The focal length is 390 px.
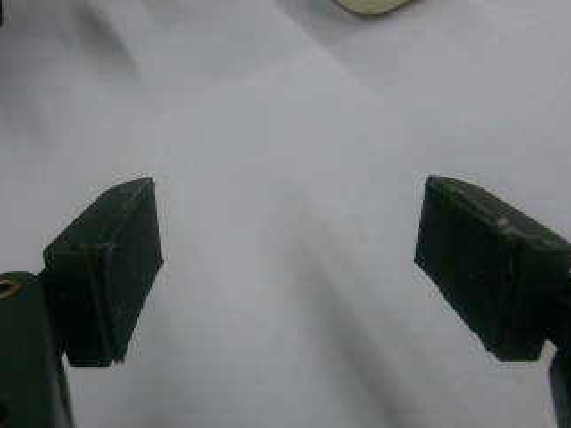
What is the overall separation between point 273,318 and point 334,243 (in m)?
0.042

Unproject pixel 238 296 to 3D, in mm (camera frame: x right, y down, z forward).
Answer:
(-20, 35, 164)

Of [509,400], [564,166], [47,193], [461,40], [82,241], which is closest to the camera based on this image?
[82,241]

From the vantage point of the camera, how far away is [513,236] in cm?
7.5

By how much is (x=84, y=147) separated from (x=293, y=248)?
0.141 m

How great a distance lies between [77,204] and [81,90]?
0.094 meters

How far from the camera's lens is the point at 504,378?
0.139m

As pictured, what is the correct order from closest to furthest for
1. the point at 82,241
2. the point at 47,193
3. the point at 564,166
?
the point at 82,241
the point at 564,166
the point at 47,193

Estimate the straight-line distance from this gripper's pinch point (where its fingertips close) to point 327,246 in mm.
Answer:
62

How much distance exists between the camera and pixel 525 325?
7.7 centimetres

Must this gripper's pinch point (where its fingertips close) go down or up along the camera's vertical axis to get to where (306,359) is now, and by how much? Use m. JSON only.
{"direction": "down", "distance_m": 0.049}

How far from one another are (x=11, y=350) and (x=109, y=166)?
17.4 centimetres

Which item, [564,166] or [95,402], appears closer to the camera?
[95,402]

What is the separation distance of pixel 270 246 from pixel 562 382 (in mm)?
120

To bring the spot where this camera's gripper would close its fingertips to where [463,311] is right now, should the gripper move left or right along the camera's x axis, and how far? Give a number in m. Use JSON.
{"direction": "right", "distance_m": 0.037}

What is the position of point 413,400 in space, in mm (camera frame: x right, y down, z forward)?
(44, 65, 138)

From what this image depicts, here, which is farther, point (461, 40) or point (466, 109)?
point (461, 40)

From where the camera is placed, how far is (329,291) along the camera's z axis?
161 mm

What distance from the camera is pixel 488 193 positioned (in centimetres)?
9.1

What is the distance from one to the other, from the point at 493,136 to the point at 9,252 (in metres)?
0.248

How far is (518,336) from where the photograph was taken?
7.8 centimetres

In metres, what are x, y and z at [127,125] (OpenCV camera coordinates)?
(-0.094, -0.053, 0.225)

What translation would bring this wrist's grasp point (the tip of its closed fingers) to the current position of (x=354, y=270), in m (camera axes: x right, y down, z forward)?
(0.027, 0.017, 0.053)

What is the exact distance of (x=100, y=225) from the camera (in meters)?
0.076

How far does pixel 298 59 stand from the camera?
0.240 m

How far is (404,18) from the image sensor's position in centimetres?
25.0

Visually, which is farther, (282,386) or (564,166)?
(564,166)
